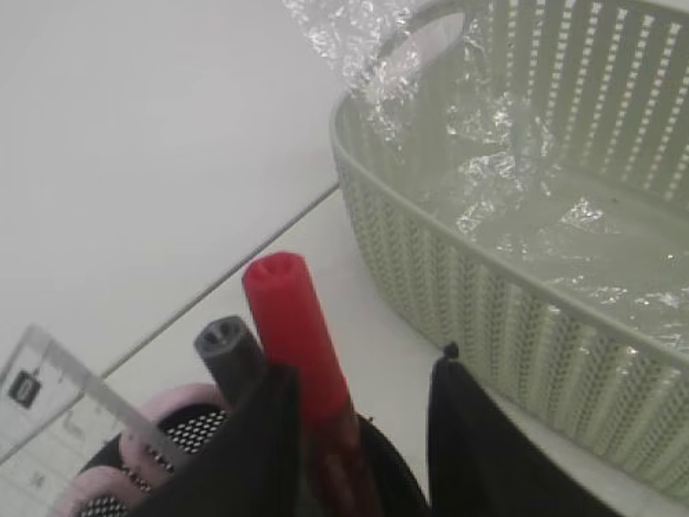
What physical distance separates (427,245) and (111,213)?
0.647ft

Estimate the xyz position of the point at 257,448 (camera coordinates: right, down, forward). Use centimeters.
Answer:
(-1.1, 2.5, 9.0)

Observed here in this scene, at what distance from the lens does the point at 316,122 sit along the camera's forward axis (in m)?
0.384

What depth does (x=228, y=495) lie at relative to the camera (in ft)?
0.261

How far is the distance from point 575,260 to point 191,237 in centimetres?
18.0

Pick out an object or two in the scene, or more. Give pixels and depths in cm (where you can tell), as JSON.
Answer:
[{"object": "basket wall", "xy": [530, 325], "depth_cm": 20.2}, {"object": "red colored glue", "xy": [303, 339], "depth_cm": 11.2}, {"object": "clear ruler", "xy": [21, 436]}]

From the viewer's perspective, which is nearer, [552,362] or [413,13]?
[552,362]

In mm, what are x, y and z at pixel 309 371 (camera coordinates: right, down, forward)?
(-6, 19, 114)

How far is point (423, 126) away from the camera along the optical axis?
0.268 m

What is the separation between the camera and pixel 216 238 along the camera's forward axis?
331 mm

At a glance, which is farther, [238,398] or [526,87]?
[526,87]

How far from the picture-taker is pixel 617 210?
317mm

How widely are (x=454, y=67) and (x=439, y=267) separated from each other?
0.339ft

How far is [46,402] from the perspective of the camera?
4.57 inches

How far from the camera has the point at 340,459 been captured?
4.80 inches

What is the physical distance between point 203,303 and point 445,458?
0.218 metres

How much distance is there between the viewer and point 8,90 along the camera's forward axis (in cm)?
42.3

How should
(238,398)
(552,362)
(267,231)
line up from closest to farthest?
(238,398), (552,362), (267,231)
